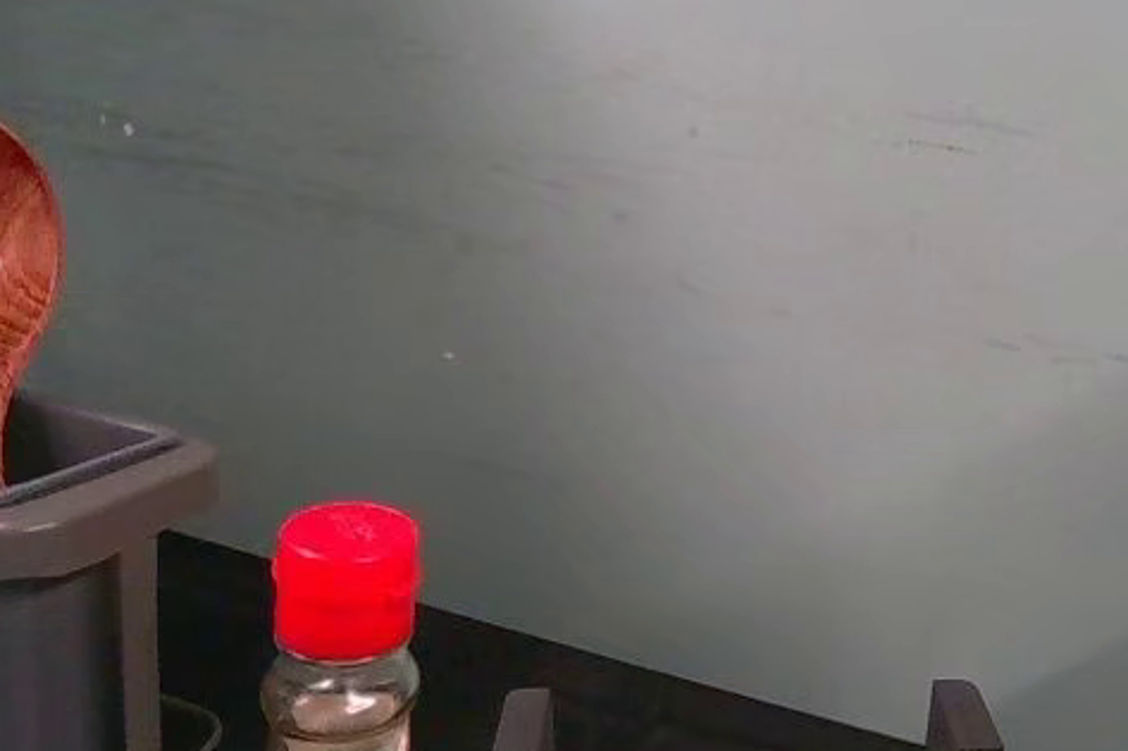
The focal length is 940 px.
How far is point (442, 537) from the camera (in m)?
0.831
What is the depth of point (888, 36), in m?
0.644
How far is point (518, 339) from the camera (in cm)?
76.8
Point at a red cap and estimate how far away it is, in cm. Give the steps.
Pixel: (346, 556)
Opposite edges: (348, 504), (348, 659)
Size in the image = 659 - 504 = 155 px
Physical size: about 3.3 cm
Depth = focal length * physical size / size in the image = 940 * 3.3 / 155 = 20.0 cm
